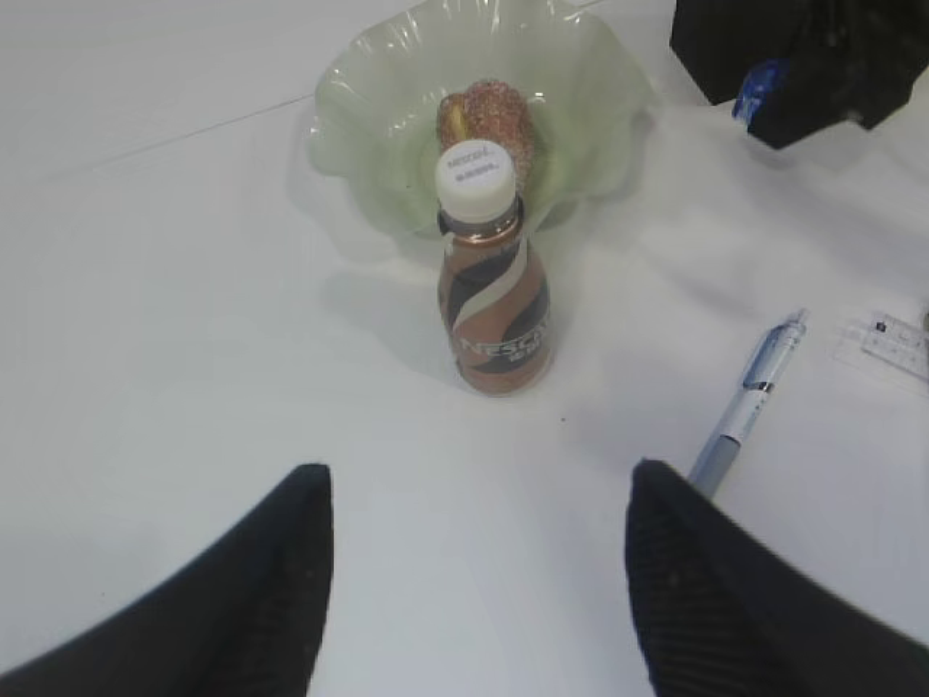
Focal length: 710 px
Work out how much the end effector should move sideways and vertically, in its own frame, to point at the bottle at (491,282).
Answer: You'd move 0.8 cm right and 2.3 cm down.
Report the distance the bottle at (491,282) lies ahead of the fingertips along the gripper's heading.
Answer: About 20.3 cm, forward only.
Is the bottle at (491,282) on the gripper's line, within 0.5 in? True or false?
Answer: false
